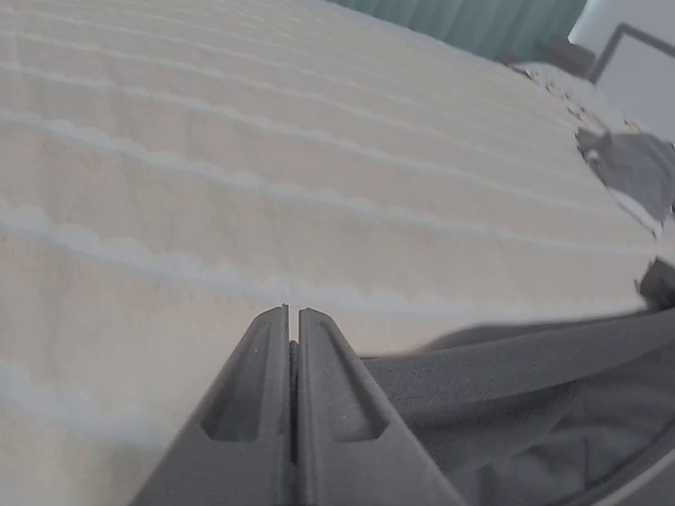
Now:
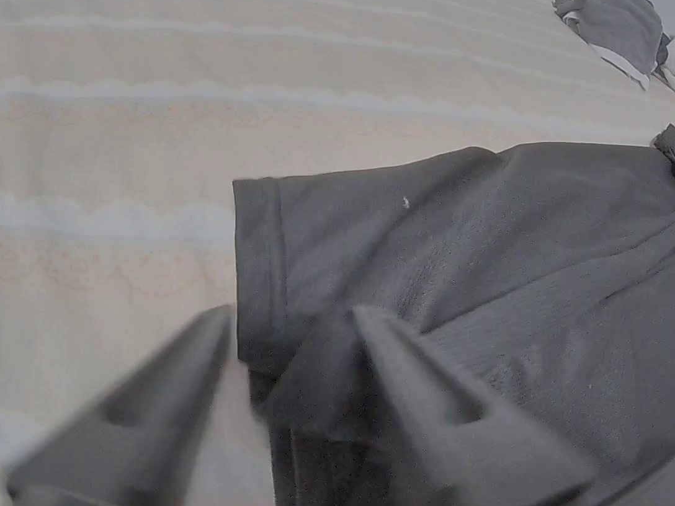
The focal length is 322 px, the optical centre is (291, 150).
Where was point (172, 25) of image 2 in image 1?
[204, 170]
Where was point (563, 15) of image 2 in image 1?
[585, 153]
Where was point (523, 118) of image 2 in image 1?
[537, 311]
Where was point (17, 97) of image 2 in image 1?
[34, 237]
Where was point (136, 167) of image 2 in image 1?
[153, 369]
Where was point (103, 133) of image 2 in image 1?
[122, 317]
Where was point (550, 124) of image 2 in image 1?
[561, 315]
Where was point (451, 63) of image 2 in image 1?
[476, 242]
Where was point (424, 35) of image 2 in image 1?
[453, 202]
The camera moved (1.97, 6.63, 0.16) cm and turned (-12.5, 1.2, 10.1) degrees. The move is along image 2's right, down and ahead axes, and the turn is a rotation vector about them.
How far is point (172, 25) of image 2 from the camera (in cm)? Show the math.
In image 1: (204, 170)
Lens distortion: too large to triangulate
Depth by eye ≈ 21.2 cm
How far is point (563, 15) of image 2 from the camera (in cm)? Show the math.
In image 1: (585, 153)
Lens distortion: too large to triangulate
Depth by eye ≈ 52.6 cm
